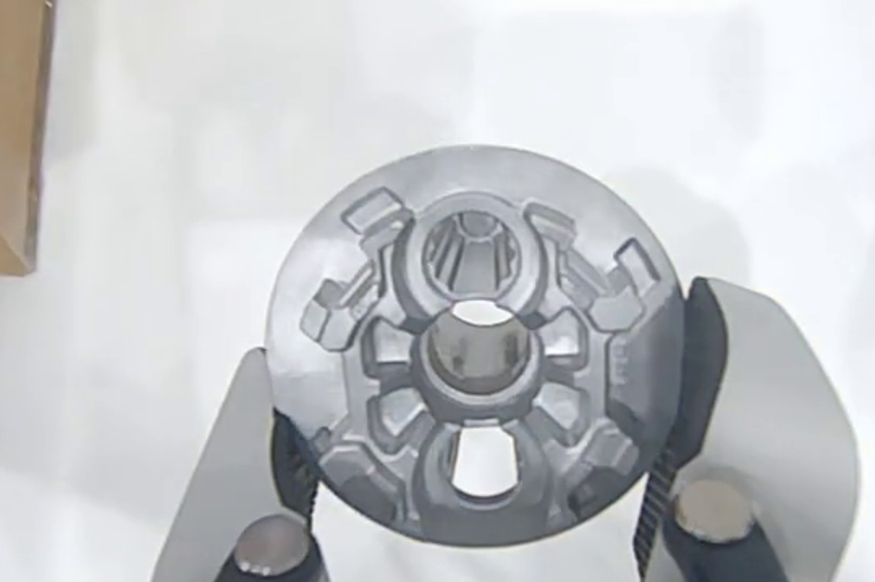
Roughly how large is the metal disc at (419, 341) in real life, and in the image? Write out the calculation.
Physical span ≈ 5.7 cm
Edges: (269, 332), (679, 359)
Span in the image = √((679 - 269)² + (359 - 332)²) = 411 px
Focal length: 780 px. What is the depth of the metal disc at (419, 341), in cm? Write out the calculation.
Depth = focal length × physical span / span in the image = 780 × 5.7 / 411 = 10.8 cm
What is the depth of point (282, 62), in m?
0.227
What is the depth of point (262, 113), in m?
0.231
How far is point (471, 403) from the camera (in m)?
0.106
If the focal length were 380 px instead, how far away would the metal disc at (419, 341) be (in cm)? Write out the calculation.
Depth = focal length × physical span / span in the image = 380 × 5.7 / 411 = 5.3 cm
